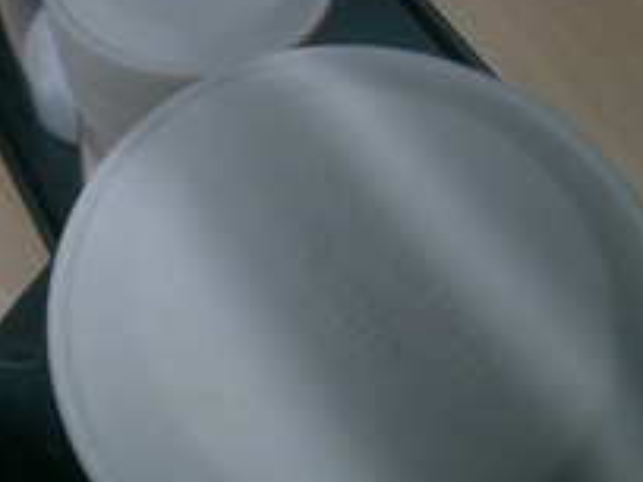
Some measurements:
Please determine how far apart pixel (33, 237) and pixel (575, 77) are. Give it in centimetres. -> I get 25 cm.
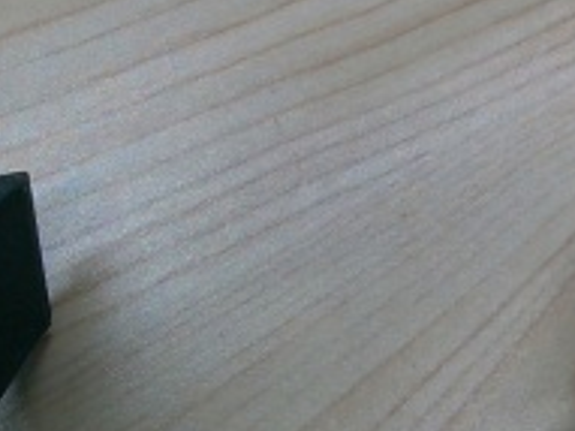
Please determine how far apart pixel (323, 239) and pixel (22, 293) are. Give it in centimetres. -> I get 6 cm.
